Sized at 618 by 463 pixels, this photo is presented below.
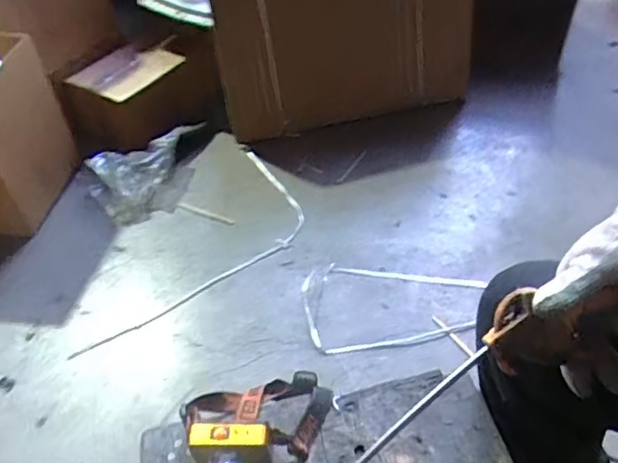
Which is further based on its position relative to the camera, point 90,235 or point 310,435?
point 90,235

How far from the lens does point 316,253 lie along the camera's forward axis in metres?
1.055

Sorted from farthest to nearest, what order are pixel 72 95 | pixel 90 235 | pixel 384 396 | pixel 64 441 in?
pixel 72 95, pixel 90 235, pixel 64 441, pixel 384 396

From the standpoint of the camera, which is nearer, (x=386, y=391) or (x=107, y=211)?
(x=386, y=391)

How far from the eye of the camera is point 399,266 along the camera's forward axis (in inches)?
41.11

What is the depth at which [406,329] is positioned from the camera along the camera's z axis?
982 millimetres

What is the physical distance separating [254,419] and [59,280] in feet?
2.198

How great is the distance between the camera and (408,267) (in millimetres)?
1037

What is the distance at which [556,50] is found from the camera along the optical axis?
4.238ft

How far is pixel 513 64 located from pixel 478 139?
195 millimetres

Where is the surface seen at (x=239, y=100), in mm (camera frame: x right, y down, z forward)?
(-131, -246, 1084)

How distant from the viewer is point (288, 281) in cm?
103.7

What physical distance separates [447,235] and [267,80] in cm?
46.2

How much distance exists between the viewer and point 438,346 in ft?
3.120

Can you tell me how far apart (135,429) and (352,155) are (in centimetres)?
64.4

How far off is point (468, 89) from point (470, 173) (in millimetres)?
201

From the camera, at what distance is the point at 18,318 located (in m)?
1.056

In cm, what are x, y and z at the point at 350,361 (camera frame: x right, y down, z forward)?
(6.8, 21.4, 95.0)

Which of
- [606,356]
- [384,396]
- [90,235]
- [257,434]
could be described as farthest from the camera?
[90,235]

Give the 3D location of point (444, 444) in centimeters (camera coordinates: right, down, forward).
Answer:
(13.3, 20.8, 56.2)

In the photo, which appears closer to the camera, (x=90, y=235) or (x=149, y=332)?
(x=149, y=332)

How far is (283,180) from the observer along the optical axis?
3.768 ft

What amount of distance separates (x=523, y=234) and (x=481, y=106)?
324 millimetres
